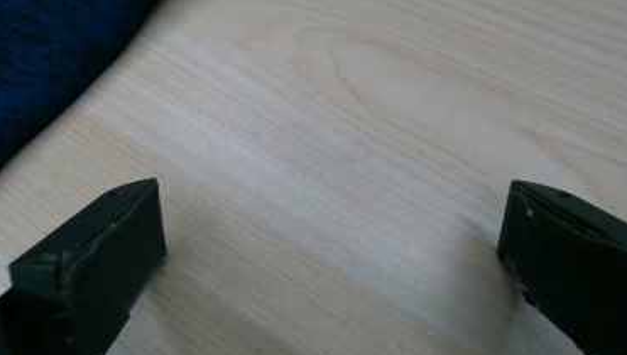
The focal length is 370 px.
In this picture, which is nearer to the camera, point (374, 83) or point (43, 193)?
point (43, 193)

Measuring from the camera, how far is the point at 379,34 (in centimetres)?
13.8

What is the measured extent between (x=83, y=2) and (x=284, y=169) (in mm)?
92

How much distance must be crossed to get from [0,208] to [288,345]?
0.092m

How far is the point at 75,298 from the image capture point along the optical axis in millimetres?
56

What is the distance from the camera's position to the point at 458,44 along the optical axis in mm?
137

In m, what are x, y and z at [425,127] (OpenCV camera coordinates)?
(0.036, -0.016, 0.120)

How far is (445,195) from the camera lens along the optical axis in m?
0.110

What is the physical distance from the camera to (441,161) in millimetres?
115

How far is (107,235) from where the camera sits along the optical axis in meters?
0.063

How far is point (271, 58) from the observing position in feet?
0.432

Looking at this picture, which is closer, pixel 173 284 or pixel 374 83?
pixel 173 284

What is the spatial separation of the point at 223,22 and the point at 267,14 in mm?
17

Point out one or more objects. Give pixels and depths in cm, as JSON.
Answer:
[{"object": "knit", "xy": [17, 63], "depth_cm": 11.3}]

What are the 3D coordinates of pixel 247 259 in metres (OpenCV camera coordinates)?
(-0.018, 0.022, 0.100)

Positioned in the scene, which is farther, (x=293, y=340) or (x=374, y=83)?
(x=374, y=83)

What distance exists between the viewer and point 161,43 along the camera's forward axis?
0.134m

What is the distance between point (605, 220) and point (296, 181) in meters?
0.072
